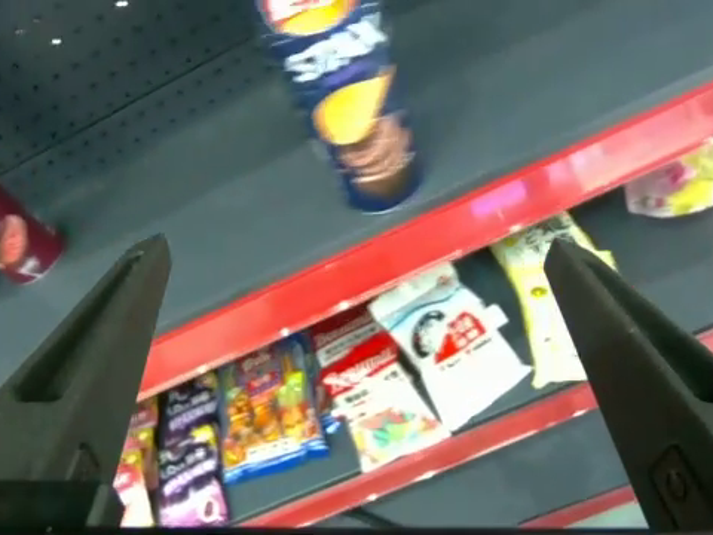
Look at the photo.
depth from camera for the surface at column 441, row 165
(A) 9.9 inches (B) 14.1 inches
(B)
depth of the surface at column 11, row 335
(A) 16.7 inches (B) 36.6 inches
(A)
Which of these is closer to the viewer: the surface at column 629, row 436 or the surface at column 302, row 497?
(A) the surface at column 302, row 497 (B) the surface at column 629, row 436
(B)
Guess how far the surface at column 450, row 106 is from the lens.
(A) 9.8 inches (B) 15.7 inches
(B)
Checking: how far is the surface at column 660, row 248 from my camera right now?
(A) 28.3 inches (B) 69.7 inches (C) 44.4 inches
(A)
